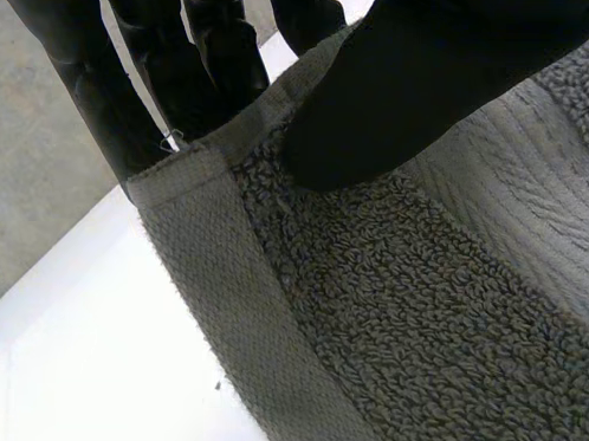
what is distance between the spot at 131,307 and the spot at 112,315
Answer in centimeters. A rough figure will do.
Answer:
2 centimeters
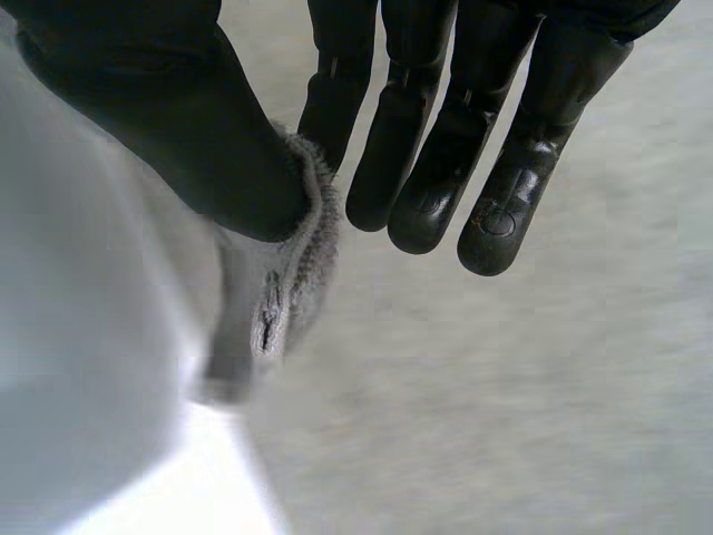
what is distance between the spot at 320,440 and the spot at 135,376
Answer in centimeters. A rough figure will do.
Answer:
24 centimeters
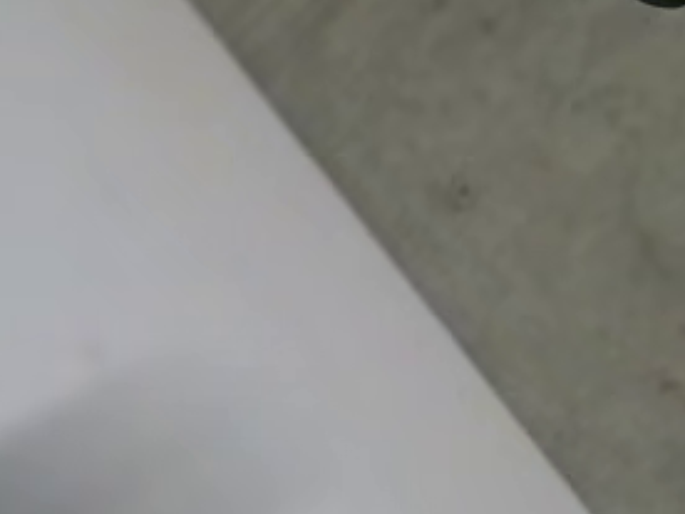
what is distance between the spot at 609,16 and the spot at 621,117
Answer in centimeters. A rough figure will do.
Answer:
7 centimeters
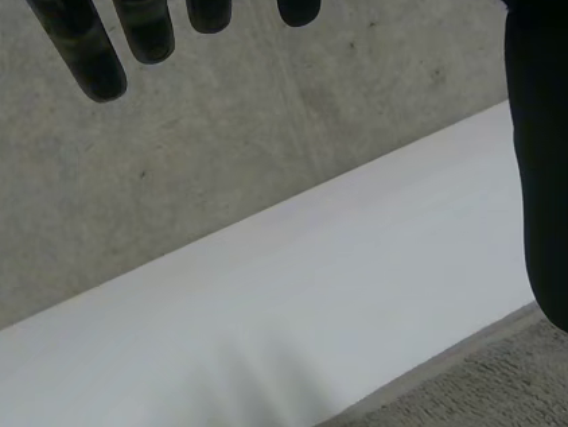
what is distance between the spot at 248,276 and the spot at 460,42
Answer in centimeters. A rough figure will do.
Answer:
47 centimeters
